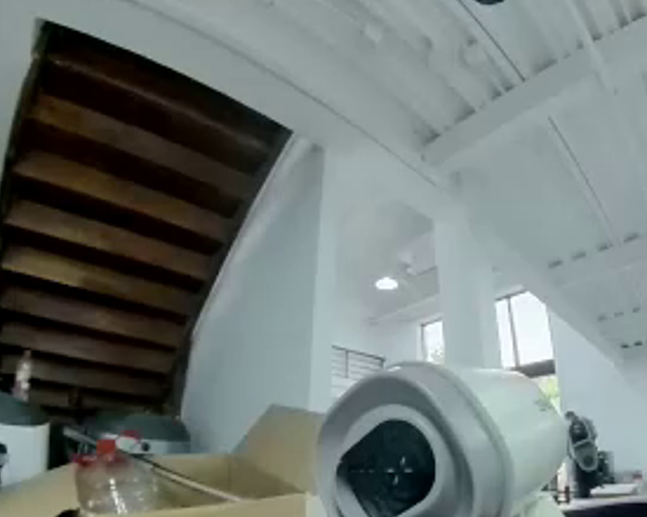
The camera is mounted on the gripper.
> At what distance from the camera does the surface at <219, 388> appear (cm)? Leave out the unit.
203.7
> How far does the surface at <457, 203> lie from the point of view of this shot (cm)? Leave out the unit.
212.7
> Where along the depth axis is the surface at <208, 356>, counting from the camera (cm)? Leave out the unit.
241.9
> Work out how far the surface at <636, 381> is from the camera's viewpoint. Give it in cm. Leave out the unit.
434.1
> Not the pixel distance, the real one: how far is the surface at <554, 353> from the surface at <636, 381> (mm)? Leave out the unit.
1613
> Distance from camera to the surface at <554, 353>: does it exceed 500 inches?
No.
